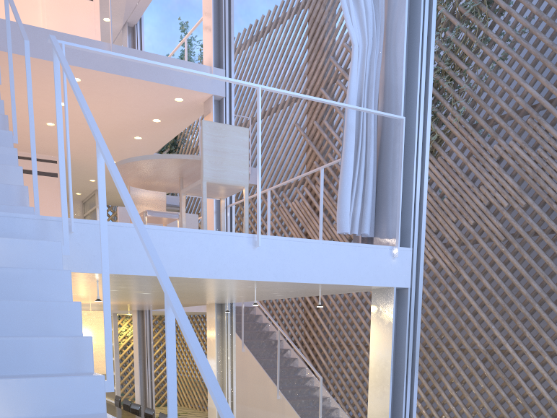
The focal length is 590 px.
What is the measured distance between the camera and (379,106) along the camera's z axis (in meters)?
2.84

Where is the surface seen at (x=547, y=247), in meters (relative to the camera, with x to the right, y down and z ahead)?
(1.74, 0.25, 4.06)

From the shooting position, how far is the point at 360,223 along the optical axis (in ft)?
8.93

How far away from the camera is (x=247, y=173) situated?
8.15ft

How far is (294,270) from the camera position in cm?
235

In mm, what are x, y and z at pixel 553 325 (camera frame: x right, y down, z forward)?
(1755, 709, 3840)

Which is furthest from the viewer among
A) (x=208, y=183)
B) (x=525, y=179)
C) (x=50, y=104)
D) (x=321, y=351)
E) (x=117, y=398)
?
(x=321, y=351)

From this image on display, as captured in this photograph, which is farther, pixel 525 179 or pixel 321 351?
pixel 321 351

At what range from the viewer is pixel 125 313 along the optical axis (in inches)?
276

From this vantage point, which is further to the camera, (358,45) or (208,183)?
(358,45)

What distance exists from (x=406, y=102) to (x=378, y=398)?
1.24 metres

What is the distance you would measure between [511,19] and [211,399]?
173 inches

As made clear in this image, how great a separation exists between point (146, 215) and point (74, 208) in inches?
193

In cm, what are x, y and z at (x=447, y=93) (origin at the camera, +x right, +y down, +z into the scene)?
(122, -76, 493)

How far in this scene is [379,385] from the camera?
2566mm

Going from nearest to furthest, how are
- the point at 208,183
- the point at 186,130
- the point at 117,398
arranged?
the point at 208,183 < the point at 117,398 < the point at 186,130

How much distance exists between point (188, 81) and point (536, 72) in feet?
7.17

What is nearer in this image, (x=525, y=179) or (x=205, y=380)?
(x=205, y=380)

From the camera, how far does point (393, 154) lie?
2720 mm

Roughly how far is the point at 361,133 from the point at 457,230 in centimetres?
213

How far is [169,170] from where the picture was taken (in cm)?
276

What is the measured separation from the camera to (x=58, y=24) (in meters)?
5.36

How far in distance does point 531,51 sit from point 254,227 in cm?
317
